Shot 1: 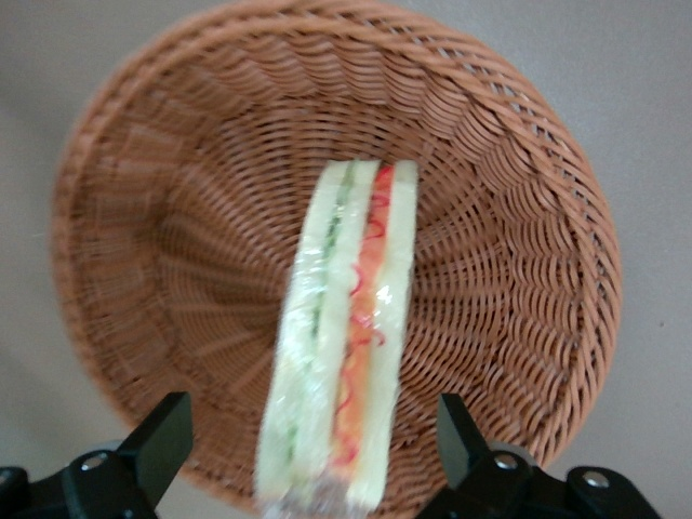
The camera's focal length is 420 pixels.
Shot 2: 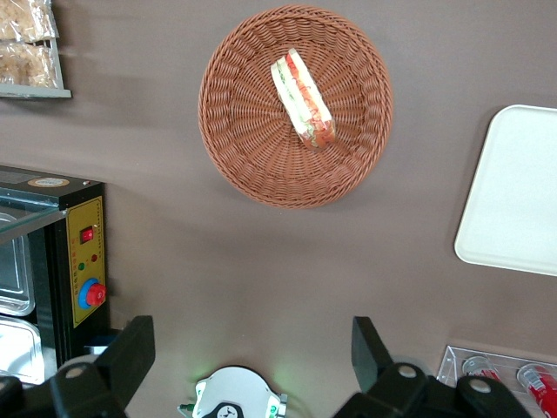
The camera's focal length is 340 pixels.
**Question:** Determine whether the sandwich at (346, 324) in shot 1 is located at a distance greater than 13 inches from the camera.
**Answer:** Nope.

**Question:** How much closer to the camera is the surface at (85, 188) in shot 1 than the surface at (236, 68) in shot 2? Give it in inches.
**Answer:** 12.2 inches.

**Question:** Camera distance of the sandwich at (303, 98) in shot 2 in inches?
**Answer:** 17.7 inches.

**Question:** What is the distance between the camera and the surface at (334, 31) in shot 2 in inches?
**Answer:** 18.7 inches.

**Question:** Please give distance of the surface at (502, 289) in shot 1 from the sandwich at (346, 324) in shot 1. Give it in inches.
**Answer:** 4.5 inches.

